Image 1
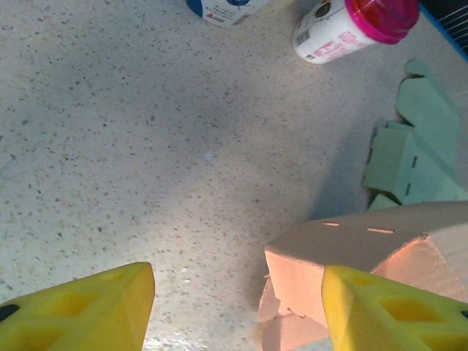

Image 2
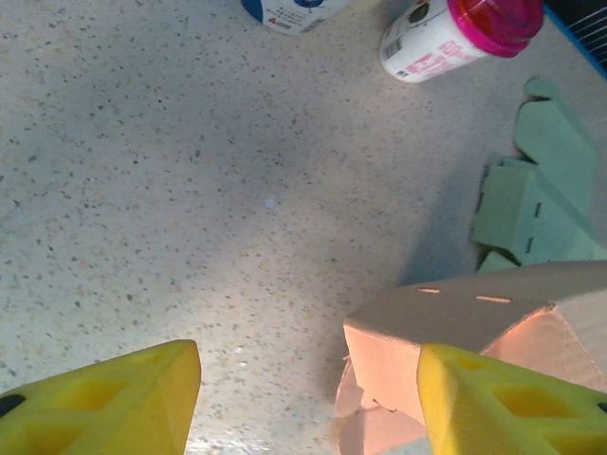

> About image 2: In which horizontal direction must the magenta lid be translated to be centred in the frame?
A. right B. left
B.
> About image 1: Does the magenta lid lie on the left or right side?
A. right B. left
A.
